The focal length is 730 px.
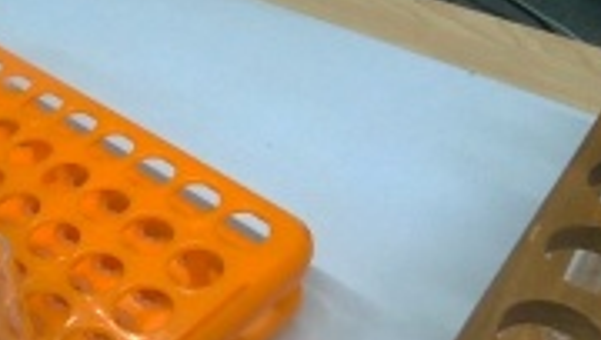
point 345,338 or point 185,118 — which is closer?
point 345,338

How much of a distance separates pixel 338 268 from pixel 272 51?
16.5 centimetres

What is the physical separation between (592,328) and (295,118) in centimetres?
21.6

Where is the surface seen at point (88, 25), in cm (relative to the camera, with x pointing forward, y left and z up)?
(43.4, 13.1, 9.0)

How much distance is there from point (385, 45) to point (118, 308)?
254 mm

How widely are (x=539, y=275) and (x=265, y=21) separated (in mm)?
292

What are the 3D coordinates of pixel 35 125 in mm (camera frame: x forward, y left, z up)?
(278, 106, 18)

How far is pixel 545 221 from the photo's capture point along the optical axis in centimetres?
19.2

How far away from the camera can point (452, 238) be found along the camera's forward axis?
30.5 centimetres

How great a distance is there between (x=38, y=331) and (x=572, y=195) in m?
0.152

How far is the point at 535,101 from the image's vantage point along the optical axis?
1.245ft

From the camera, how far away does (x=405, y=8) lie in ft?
1.616

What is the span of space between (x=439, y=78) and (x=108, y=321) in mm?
244

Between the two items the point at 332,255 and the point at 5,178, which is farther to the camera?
the point at 332,255

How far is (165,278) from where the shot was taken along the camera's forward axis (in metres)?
0.221

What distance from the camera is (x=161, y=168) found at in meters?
0.268

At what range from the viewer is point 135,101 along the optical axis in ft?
1.226

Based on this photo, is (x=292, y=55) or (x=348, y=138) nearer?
(x=348, y=138)

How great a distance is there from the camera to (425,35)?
466 mm

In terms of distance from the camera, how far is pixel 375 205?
319mm

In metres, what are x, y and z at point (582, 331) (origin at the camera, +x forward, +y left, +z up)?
(0.170, -0.061, -0.036)

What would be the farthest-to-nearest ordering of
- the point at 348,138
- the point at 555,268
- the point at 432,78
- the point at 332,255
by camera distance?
1. the point at 432,78
2. the point at 348,138
3. the point at 332,255
4. the point at 555,268

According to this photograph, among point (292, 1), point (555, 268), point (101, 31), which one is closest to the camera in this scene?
point (555, 268)
